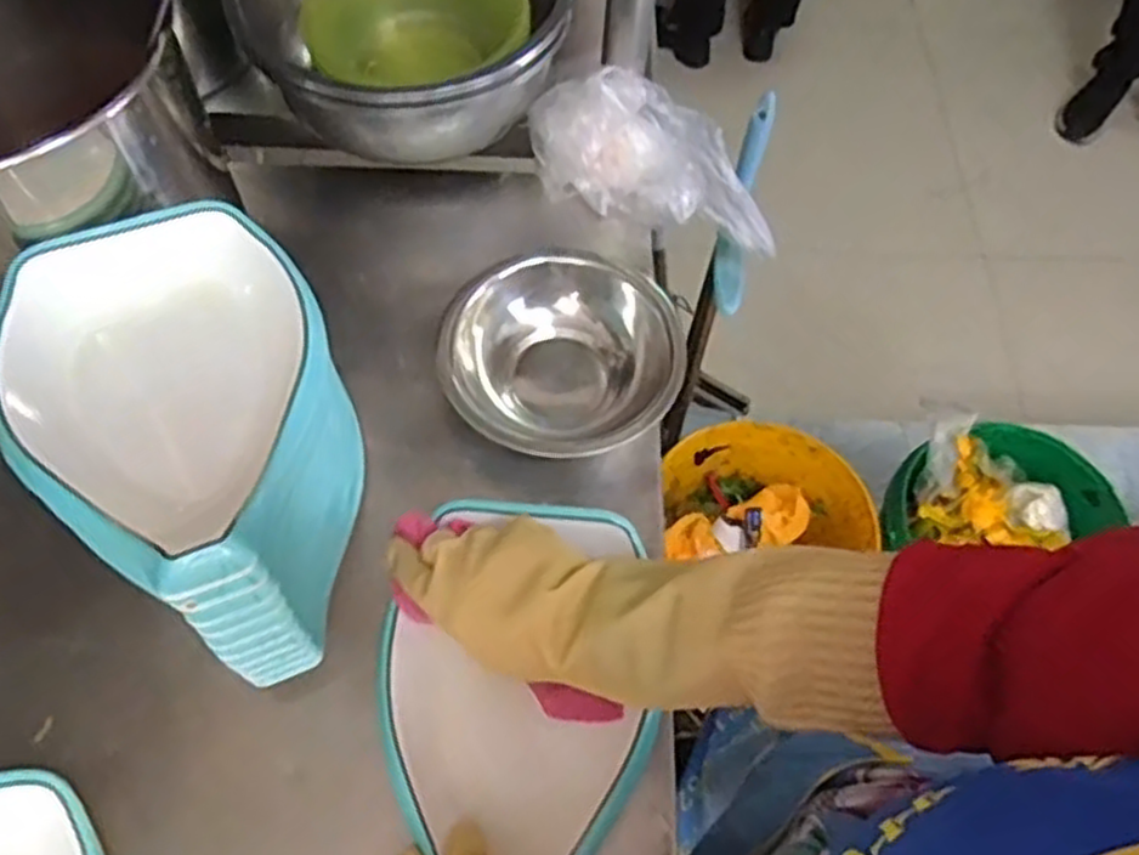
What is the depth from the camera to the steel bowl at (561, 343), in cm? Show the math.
Edge pixels: (436, 354), (686, 354)
Actual span across the view: about 18.4 cm
Span in the image = 686 - 436 = 250 px
Focal length: about 890 px
Depth = focal length * actual span / span in the image = 890 * 18.4 / 250 = 65.5 cm
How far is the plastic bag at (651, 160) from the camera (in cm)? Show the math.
Edge pixels: (531, 107), (772, 255)
Actual span across the view: about 24.7 cm
Span in the image = sqrt((772 - 531)^2 + (255 - 107)^2) = 283 px
Depth = focal length * actual span / span in the image = 890 * 24.7 / 283 = 77.7 cm
